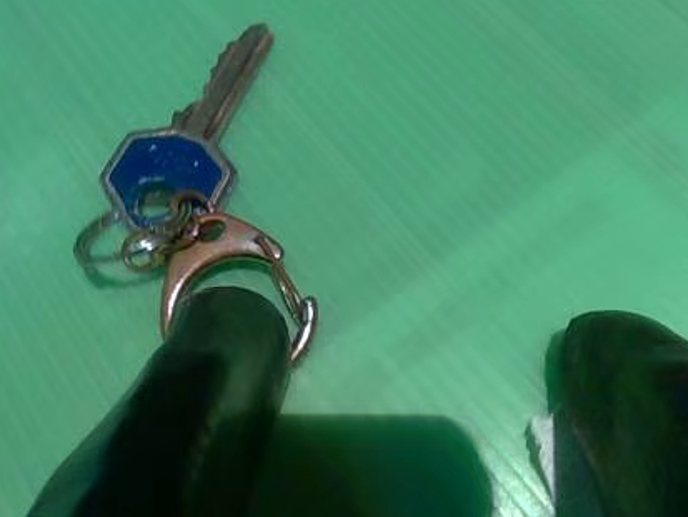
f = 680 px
(1) Point (307, 189) vs point (427, 496): is the first one farther from the camera?
Solution: Yes
(2) Is it point (687, 50) or point (568, 351) that's closer to the camera?
Solution: Point (568, 351)
(3) Estimate how far from the lens point (557, 162) is. (in cm)
Solution: Approx. 12.0 cm
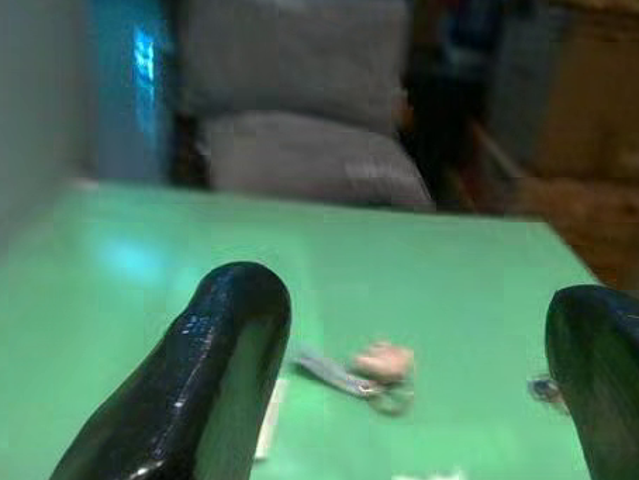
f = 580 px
(4) Point (230, 199) vs point (434, 470): is the first one farther from the camera?
Solution: Yes
(5) Is it point (334, 466) or point (190, 45) that's closer to the camera?
Solution: Point (334, 466)
(6) Estimate how far from the lens point (163, 453) is. (in cm)
Solution: Approx. 6.0 cm
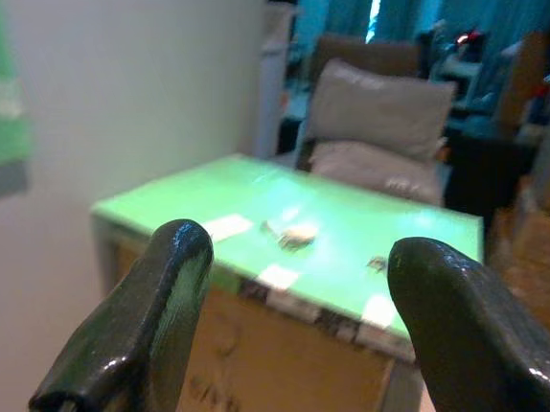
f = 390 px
(7) Point (410, 328) vs point (233, 288): is the first one farther from the camera?
Solution: No
(8) Is it point (77, 346) or point (250, 266) that's closer to the camera?
Solution: Point (77, 346)
(9) Estimate how far from the lens point (301, 189) is. (in cm)
Solution: Approx. 88.4 cm
